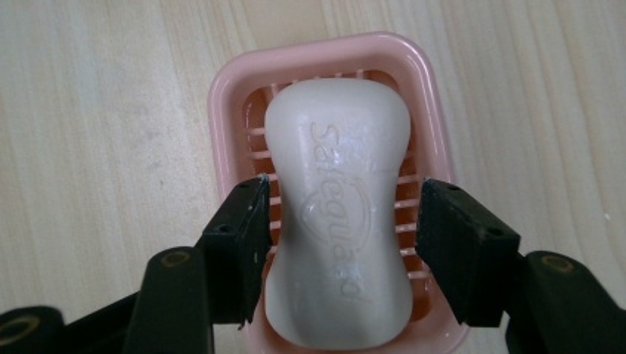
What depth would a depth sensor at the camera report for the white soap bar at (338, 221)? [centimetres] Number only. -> 8.3
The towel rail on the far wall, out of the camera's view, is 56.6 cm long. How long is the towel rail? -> 56.6 cm
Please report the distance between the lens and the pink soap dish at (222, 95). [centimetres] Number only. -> 11.6
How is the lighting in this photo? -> Somewhat dim, but clear enough
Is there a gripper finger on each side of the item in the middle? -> Yes, there is a black gripper finger on each side of it.
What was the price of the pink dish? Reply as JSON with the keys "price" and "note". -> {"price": null, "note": "The photo doesn't show what the dish cost."}
